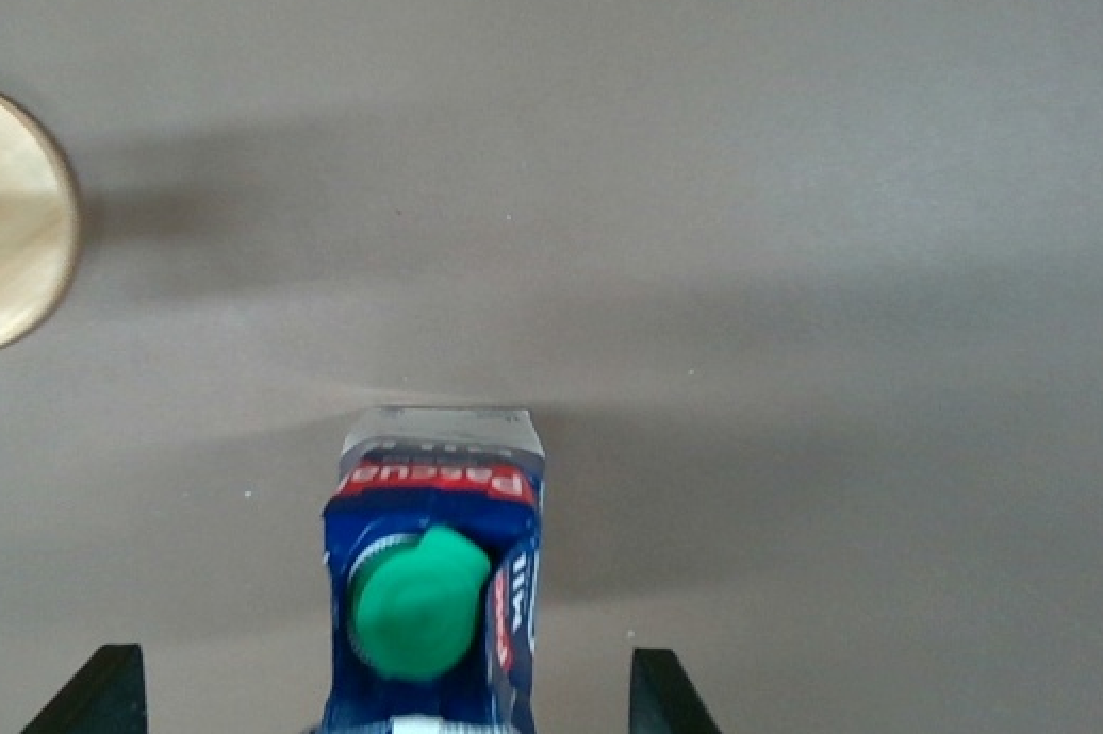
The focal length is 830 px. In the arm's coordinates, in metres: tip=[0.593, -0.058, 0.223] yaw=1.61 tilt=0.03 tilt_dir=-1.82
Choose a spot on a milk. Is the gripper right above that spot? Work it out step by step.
Milk: pixel (416, 601)
Going straight down, the gripper lands at: (399, 636)
Error right in the picture ≈ 0.004 m
Error up in the picture ≈ 0.008 m
Picture right, in the arm's axes = (cos(yaw), sin(yaw)) = (cos(1.61), sin(1.61)) = (-0.039, 0.999)
Picture up, in the arm's axes = (-sin(yaw), cos(yaw)) = (-0.999, -0.039)
Move = error right × picture right + error up × picture up = 0.004 × (-0.039, 0.999) + 0.008 × (-0.999, -0.039) = (-0.008, 0.004) m
Goal = tip + move = (0.593, -0.058) + (-0.008, 0.004) = (0.585, -0.054) m
Length of the move = √((-0.008)² + 0.004²) = 0.009 m
Lined up (within 0.02 m)? 0.009 < 0.02, so yes
